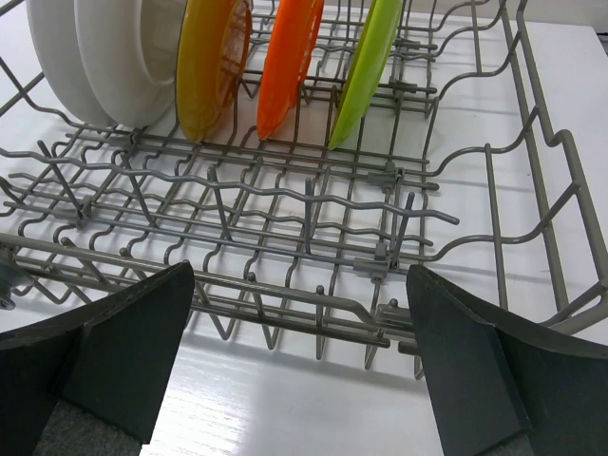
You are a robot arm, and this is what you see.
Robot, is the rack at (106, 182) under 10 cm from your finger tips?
nope
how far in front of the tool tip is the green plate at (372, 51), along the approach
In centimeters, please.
15.1 cm from the fingertips.
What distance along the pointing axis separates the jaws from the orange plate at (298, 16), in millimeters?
About 173 mm, forward only.
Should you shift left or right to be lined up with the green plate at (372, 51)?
I'm going with right.
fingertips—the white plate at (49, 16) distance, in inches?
The white plate at (49, 16) is 9.1 in away.
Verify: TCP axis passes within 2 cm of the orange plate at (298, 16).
nope
